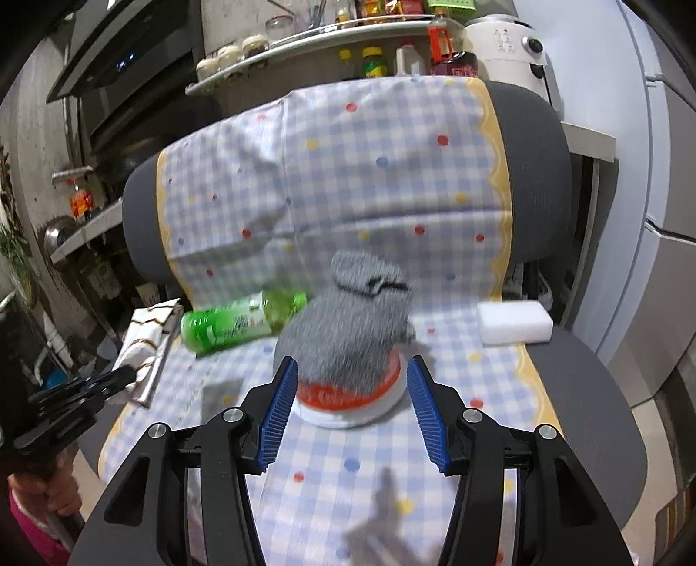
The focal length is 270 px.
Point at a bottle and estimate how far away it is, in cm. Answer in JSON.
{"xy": [259, 315], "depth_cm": 37.4}
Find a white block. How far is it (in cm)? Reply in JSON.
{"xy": [506, 323], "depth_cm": 30.5}
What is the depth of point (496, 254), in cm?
33.1
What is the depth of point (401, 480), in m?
0.195
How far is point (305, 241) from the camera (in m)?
0.361
